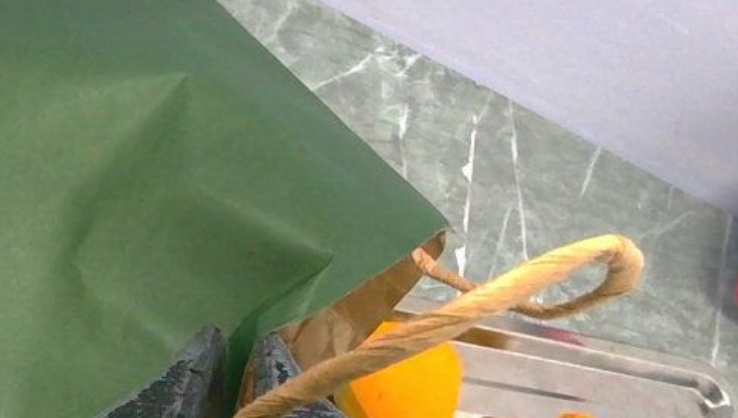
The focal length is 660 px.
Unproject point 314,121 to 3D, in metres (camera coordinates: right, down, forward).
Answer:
(-0.018, -0.028, 0.219)

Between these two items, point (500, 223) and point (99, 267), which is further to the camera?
point (500, 223)

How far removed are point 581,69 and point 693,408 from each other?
262 millimetres

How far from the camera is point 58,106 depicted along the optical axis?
0.197m

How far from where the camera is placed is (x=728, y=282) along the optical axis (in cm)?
59.2

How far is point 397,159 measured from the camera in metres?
0.467

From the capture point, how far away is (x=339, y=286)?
0.171 m

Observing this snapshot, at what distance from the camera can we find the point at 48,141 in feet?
0.634

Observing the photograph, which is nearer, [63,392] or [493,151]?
[63,392]

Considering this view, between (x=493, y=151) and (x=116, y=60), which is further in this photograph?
(x=493, y=151)

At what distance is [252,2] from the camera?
46.7 centimetres

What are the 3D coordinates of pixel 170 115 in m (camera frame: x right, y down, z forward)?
(-0.062, -0.029, 0.201)

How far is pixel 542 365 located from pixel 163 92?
330mm

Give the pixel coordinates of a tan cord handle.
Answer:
(473, 305)

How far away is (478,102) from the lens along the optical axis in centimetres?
53.8

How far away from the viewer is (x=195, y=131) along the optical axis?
200mm

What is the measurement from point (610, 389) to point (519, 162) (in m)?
0.177

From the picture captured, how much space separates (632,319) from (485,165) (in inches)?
6.13
